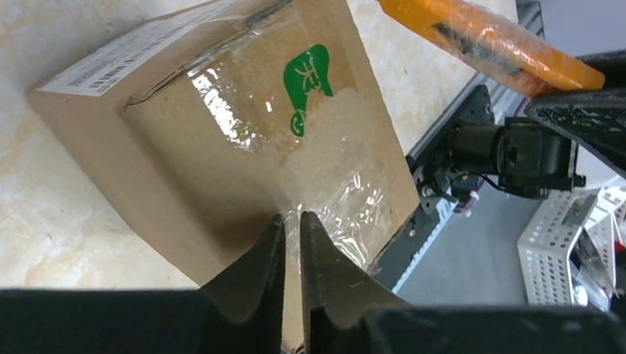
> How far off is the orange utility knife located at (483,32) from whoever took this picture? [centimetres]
about 19.1 cm
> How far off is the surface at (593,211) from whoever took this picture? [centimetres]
about 75.8 cm
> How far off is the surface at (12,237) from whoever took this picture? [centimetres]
about 24.9 cm
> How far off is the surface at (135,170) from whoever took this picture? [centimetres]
about 15.2 cm
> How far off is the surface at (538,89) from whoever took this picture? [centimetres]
about 20.3 cm
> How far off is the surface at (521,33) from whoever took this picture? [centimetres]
about 19.2 cm
